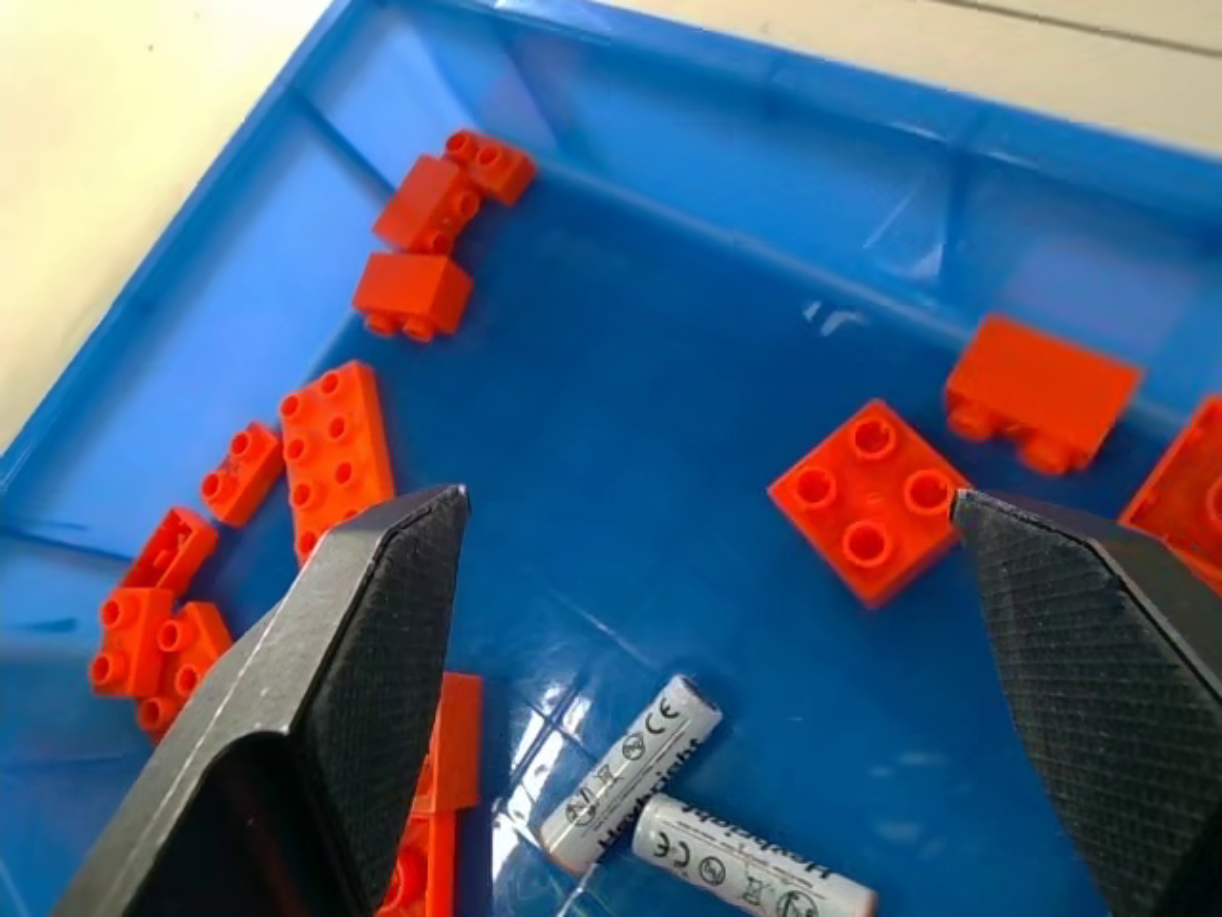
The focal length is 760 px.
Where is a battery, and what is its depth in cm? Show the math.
Pixel: (663, 736)
Endpoints: (554, 860), (700, 696)
Apparent size = √((700 - 554)² + (860 - 696)²) = 220 px
Real size ≈ 4.7 cm
Depth = focal length × real size / apparent size = 760 × 4.7 / 220 = 16.2 cm
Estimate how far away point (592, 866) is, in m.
0.159
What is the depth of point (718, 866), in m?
0.141
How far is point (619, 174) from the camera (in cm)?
20.8
